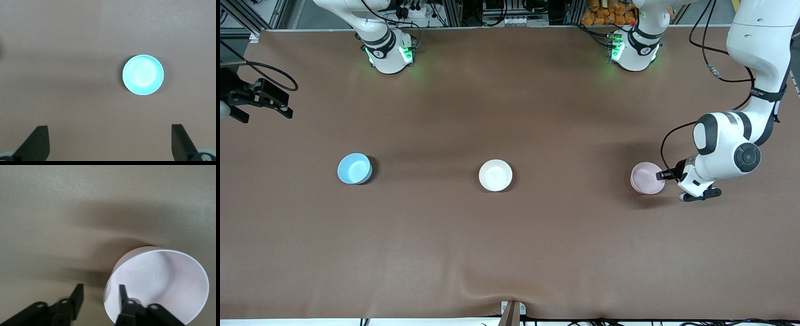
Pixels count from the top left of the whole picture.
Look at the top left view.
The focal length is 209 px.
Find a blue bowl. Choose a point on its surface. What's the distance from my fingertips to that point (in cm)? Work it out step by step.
Where the fingertips would meet: pixel (110, 128), depth ~ 16.4 cm
Blue bowl: pixel (143, 75), depth ~ 63.3 cm
Forward = object depth - fingertip depth = 63.3 - 16.4 = 46.9 cm
Right of the fingertips ~ 6.8 cm
Down from the fingertips ~ 0.9 cm
Distance = sqrt(forward**2 + right**2 + down**2) = sqrt(46.9**2 + 6.8**2 + 0.9**2) = 47.4 cm
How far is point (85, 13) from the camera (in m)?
0.628
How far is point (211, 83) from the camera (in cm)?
64.3
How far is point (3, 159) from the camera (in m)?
0.106
